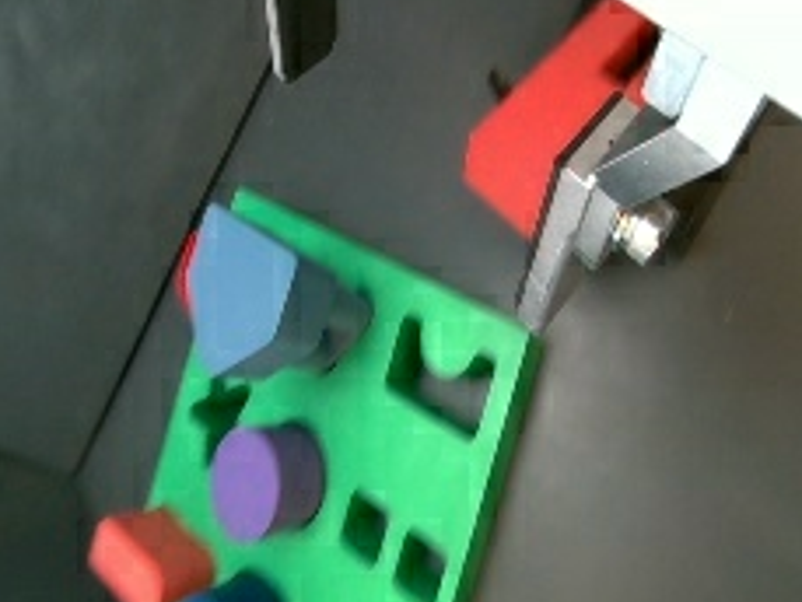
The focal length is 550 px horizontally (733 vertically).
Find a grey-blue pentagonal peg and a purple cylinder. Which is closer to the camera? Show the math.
Grey-blue pentagonal peg: pixel (260, 309), depth ~ 26.4 cm
Purple cylinder: pixel (264, 481), depth ~ 31.1 cm
Compare the depths: 26.4 < 31.1
Answer: grey-blue pentagonal peg
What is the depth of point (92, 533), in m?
0.486
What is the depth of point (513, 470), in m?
0.349
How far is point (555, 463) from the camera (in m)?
0.338
